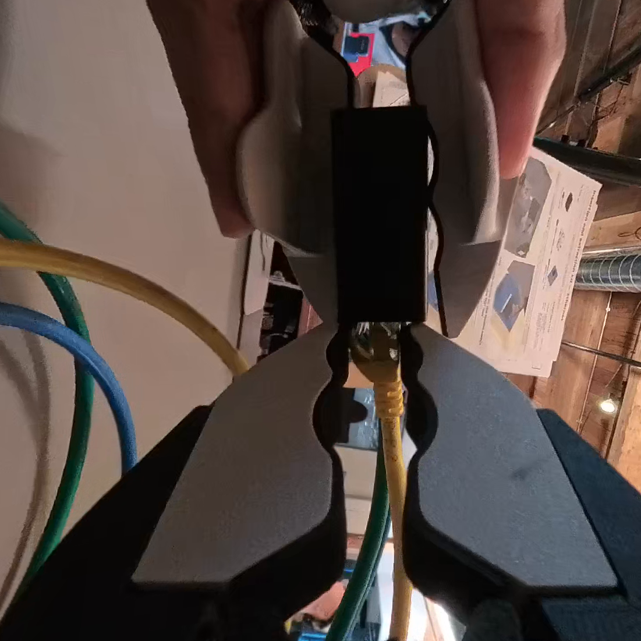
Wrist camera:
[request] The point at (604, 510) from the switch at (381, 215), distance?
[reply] 8.5 centimetres.
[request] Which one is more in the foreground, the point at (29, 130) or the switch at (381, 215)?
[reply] The switch at (381, 215).
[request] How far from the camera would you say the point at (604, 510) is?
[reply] 6.6 centimetres.
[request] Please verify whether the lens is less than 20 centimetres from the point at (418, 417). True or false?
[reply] True.
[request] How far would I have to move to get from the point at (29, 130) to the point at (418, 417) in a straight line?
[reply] 14.9 centimetres.
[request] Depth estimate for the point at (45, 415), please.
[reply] 19.0 centimetres.
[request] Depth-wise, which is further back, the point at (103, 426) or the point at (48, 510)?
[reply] The point at (103, 426).
